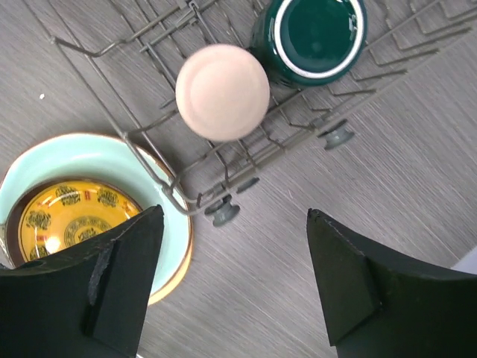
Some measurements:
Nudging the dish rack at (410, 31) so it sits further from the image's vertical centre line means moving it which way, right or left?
right
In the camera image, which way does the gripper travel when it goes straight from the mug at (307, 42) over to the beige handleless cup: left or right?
left
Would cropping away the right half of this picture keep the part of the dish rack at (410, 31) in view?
no
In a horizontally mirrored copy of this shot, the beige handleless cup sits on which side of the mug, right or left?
right
